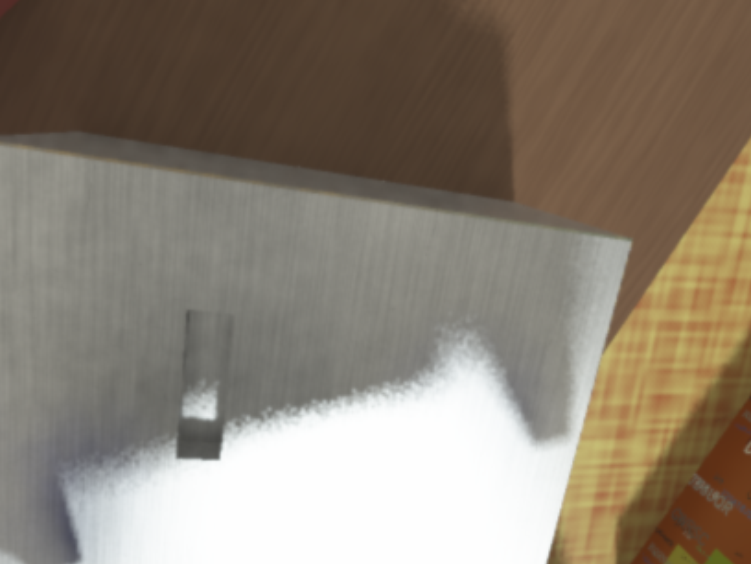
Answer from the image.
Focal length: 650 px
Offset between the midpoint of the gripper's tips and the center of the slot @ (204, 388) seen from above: 1.5 inches
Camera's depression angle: 74 degrees
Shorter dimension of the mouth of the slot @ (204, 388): 0.3 inches
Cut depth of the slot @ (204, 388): 0.3 inches
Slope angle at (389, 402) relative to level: 0 degrees
